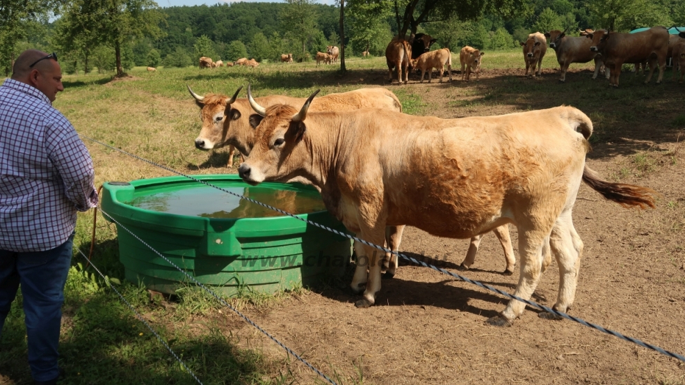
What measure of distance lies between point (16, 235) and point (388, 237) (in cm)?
407

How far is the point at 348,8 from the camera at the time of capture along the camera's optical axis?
25437mm

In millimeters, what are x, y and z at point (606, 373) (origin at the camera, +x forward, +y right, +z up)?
(4273, 2105, -1440)

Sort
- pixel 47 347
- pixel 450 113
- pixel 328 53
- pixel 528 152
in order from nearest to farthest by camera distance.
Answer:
pixel 47 347
pixel 528 152
pixel 450 113
pixel 328 53

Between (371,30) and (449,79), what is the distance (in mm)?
39415

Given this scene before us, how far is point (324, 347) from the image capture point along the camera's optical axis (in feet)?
15.3

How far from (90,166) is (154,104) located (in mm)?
16815

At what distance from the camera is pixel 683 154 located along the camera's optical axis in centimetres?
964

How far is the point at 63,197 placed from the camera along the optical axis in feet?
12.5

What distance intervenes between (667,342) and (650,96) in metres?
12.2

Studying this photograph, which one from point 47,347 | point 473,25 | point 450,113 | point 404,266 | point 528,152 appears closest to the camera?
point 47,347

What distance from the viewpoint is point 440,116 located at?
568 inches

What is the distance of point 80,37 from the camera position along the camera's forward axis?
29670 millimetres

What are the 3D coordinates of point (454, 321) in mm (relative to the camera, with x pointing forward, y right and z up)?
(5185, 1082, -1243)

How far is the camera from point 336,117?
234 inches

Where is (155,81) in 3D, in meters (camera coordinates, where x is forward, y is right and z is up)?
(26.38, -9.18, 5.43)

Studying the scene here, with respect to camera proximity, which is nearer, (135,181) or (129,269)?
(129,269)

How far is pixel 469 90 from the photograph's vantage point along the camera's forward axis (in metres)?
18.2

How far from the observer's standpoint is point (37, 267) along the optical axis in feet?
12.4

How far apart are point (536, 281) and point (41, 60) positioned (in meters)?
4.60

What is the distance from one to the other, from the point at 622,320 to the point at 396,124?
2.90 metres

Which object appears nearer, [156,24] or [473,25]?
[156,24]

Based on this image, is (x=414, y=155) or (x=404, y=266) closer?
(x=414, y=155)
